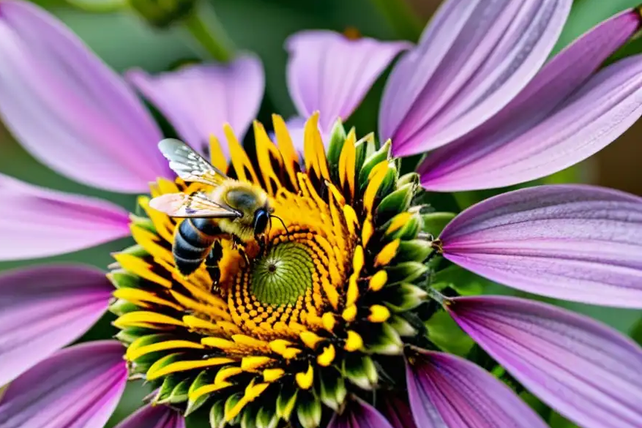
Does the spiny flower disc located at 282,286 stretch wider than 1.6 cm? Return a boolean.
True
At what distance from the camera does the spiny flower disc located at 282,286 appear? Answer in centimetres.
About 12.4 cm from the camera.
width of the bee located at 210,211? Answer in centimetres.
Best guess: 0.9 cm.
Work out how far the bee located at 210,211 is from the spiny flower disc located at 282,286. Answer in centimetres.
Approximately 1.0 cm.
